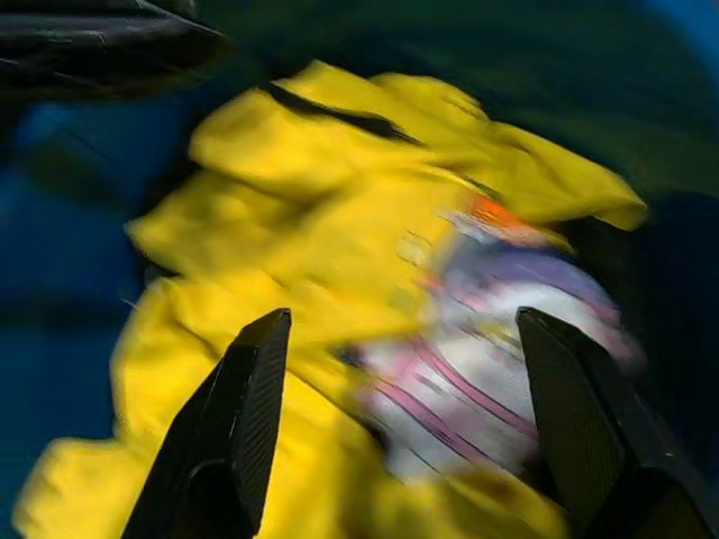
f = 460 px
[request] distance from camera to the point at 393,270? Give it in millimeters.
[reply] Approximately 186 millimeters.
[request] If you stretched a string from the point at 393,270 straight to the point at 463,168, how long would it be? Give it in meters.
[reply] ~0.07 meters
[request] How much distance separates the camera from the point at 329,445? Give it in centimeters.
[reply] Roughly 17 centimeters from the viewpoint.
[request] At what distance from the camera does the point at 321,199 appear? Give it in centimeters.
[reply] 21 centimeters, roughly.
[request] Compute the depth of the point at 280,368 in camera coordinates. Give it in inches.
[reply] 4 inches.
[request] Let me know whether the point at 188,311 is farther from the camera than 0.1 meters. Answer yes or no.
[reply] Yes
